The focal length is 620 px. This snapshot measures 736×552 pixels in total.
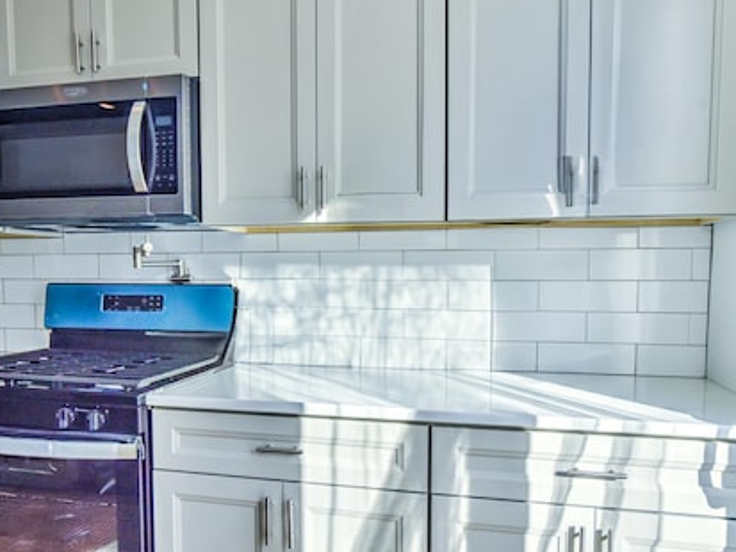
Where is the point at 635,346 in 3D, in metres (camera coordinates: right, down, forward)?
(0.84, 0.22, 1.98)

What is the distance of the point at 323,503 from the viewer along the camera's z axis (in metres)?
1.57

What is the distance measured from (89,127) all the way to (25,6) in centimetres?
48

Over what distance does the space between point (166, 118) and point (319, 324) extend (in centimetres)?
83

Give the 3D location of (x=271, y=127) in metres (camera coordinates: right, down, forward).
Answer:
(-0.29, -0.44, 1.88)

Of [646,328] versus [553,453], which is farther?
[646,328]

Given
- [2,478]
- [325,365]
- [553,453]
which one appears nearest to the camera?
[553,453]

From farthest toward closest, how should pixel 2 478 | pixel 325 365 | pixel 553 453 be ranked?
pixel 325 365
pixel 2 478
pixel 553 453

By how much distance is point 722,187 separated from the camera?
1.62 meters

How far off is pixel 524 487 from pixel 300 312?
1022 mm

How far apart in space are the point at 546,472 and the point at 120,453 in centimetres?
111

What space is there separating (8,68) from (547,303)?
75.8 inches

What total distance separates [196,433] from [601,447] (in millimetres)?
1022

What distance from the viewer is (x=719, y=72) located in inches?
64.0

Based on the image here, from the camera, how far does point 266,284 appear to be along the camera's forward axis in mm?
2222

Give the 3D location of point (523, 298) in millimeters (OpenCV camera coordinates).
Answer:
(503, 75, 2041)

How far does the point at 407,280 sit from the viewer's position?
211 cm

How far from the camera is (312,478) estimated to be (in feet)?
5.17

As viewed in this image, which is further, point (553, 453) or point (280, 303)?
point (280, 303)

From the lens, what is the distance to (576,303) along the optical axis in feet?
6.59

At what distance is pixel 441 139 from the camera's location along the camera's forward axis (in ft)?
5.79

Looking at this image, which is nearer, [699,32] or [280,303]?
[699,32]

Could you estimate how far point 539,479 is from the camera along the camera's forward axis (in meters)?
1.45
